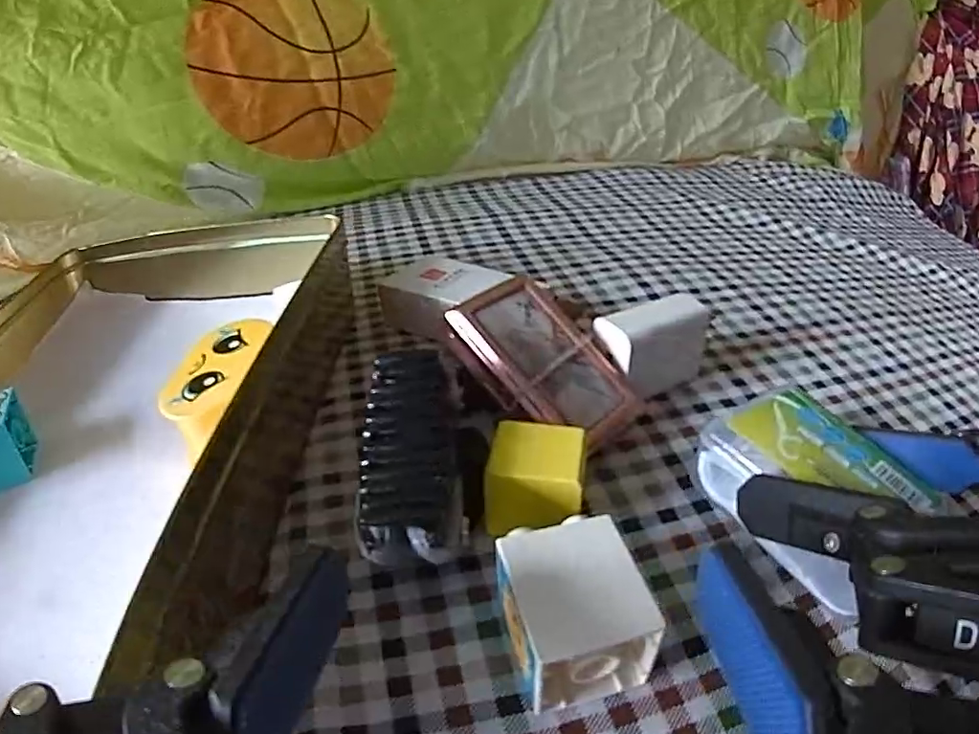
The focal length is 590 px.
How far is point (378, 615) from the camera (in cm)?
15.8
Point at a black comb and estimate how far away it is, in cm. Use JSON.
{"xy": [410, 452], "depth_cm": 15.9}
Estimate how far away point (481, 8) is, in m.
0.375
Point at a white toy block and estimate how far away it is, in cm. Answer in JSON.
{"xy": [577, 610], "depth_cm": 12.8}
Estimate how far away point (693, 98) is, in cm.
48.7
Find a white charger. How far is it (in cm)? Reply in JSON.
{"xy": [658, 342], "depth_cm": 22.3}
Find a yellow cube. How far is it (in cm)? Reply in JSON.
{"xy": [534, 476], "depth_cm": 16.7}
